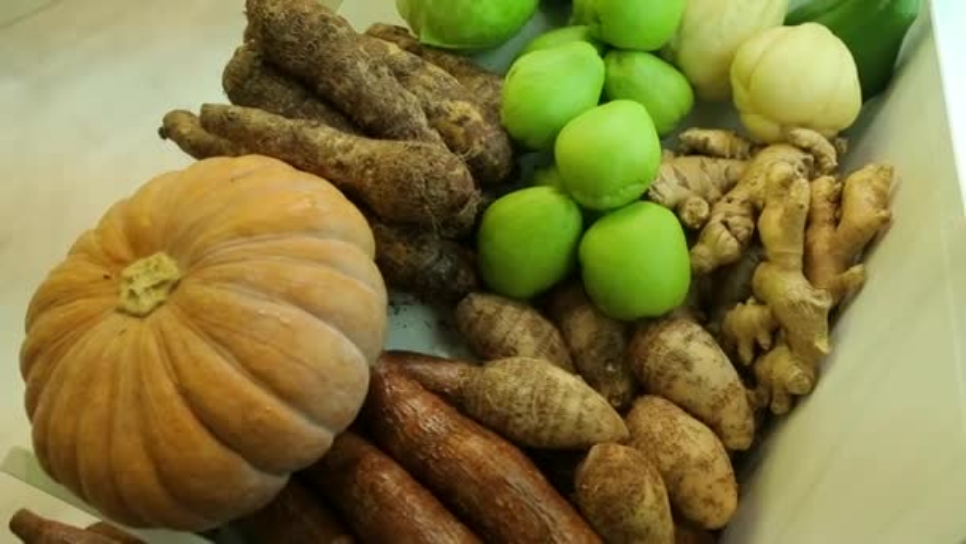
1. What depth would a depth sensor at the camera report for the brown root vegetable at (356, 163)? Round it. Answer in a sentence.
Along the camera's viewing axis, the brown root vegetable at (356, 163) is 98 centimetres out.
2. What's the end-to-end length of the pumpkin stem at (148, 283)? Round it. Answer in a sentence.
Lengthwise, the pumpkin stem at (148, 283) comes in at around 4 centimetres.
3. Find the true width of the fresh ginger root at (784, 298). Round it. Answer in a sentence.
From the image, the width of the fresh ginger root at (784, 298) is estimated at 7 centimetres.
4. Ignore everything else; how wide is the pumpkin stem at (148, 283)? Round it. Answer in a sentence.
The span of the pumpkin stem at (148, 283) from edge to edge is 3 centimetres.
